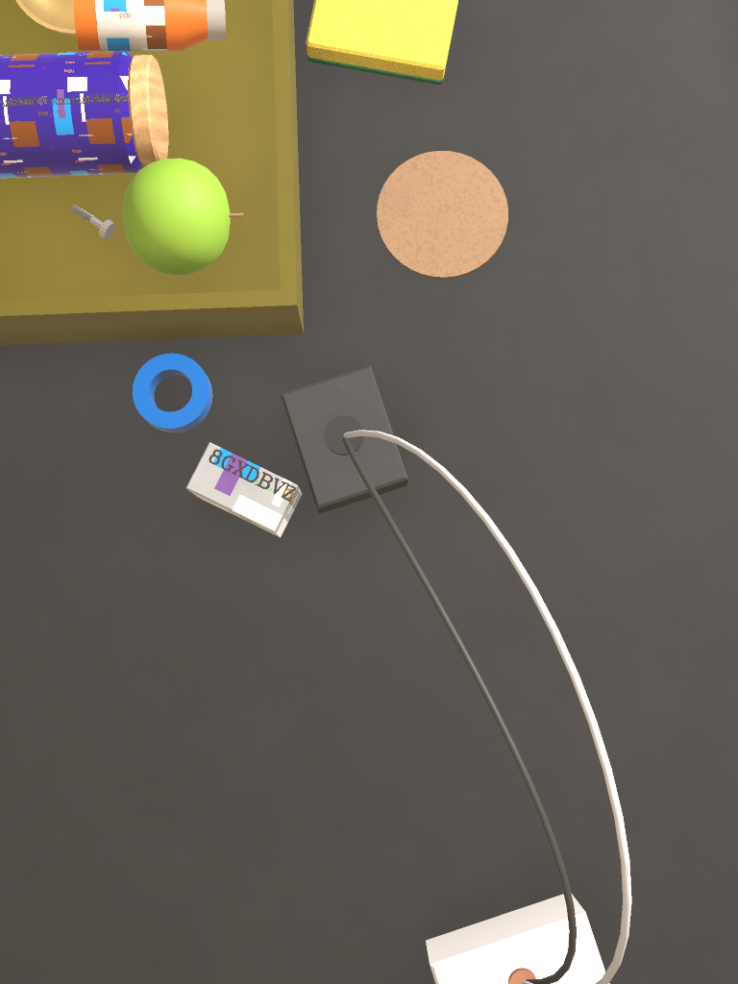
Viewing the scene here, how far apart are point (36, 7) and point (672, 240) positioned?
0.52 meters

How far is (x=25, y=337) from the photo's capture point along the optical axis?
0.82 metres

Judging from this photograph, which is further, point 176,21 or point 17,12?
point 17,12

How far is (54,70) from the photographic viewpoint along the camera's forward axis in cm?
77.2

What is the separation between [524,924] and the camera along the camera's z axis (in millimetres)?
741

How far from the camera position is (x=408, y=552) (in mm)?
708

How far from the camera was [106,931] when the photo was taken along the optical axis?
78.2 centimetres

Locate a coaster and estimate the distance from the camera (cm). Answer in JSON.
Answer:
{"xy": [442, 214], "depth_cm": 84.4}

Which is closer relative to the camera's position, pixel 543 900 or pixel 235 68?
pixel 543 900

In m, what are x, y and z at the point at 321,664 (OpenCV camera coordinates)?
(-0.035, 0.126, 0.805)

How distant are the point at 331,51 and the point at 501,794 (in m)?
0.57

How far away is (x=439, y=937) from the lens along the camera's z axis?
775mm

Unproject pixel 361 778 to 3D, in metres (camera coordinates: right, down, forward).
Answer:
(-0.005, 0.207, 0.795)

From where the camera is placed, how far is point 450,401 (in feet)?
2.72

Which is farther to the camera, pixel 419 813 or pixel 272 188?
pixel 272 188

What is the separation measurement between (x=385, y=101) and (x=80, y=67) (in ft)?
0.76

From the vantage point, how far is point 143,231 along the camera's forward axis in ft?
2.53

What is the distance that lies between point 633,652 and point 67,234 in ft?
1.74
